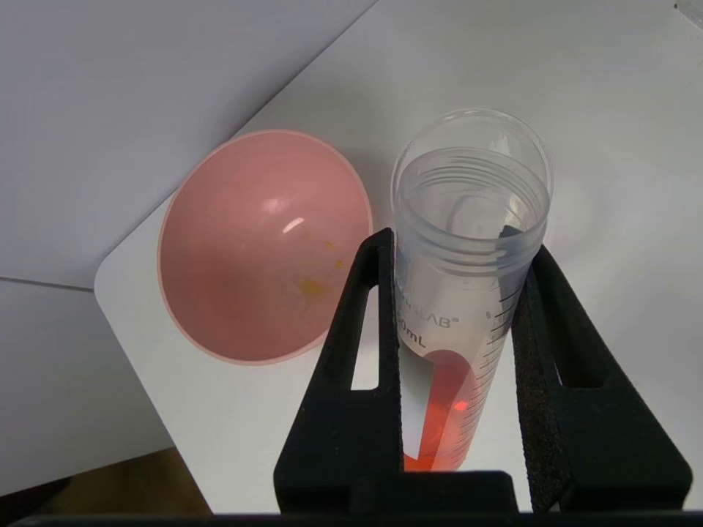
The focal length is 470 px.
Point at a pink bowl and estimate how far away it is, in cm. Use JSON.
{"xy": [267, 224], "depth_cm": 36.1}
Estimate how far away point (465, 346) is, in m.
0.11
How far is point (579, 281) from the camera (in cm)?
31.6
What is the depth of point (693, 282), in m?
0.30
